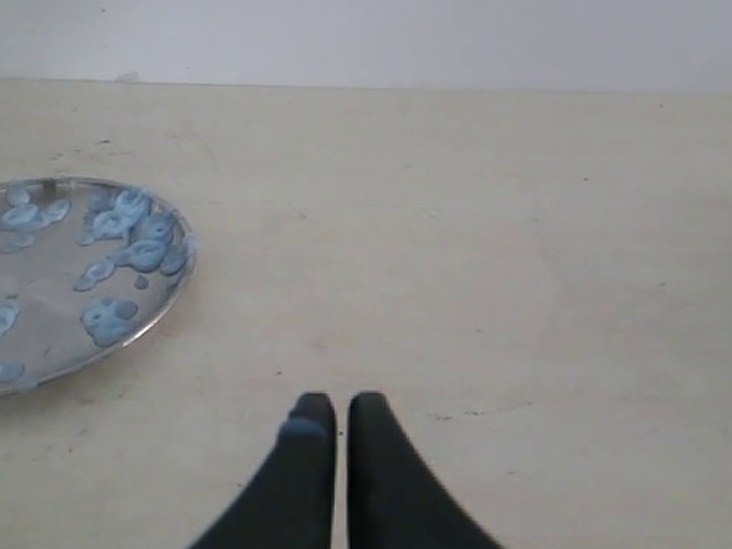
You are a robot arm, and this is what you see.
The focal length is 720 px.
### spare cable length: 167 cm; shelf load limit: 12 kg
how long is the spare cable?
167 cm

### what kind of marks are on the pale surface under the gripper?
it has small dark specks and faint scuffs scattered over it.

### How far apart are the spot at x=418, y=103 and the steel plate at x=24, y=285 in real space, point to point? Reply in plain English.
The distance is about 14.6 in.

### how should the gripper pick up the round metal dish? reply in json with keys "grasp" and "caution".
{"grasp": "pinch the rim at a clean spot", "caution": "keep it level and avoid touching the blue smears"}

### Range to the steel plate at x=24, y=285? Reply in plain English.
About 17.1 in from the camera.

### depth of the spot at x=222, y=278
Reply in plain English.
17.5 in.

### Estimate the distance from the camera to the spot at x=671, y=31. Reply in plain English.
Its depth is about 24.7 in.

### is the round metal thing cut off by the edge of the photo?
yes, its left side runs out of the frame.

